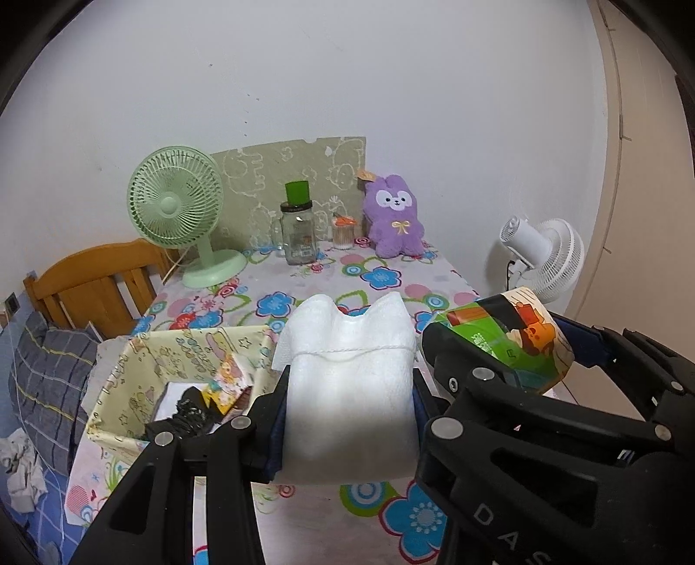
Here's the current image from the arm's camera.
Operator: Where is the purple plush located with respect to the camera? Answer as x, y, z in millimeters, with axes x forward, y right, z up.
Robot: (601, 94, 229)
